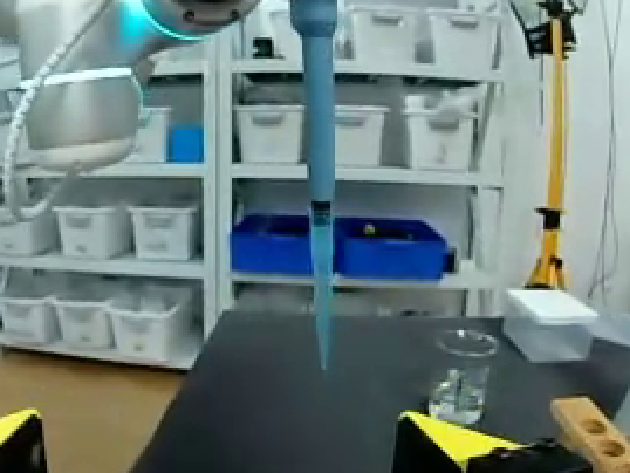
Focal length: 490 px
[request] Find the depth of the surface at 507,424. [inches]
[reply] 18.0 inches or so.
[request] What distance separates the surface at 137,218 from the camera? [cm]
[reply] Roughly 198.9 centimetres.
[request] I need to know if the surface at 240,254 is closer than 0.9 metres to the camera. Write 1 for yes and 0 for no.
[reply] 0
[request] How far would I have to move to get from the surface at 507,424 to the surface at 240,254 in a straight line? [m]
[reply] Just about 1.543 metres.
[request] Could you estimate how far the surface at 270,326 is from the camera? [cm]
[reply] About 73.2 centimetres from the camera.
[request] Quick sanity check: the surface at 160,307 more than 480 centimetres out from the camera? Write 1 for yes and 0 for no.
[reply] 0
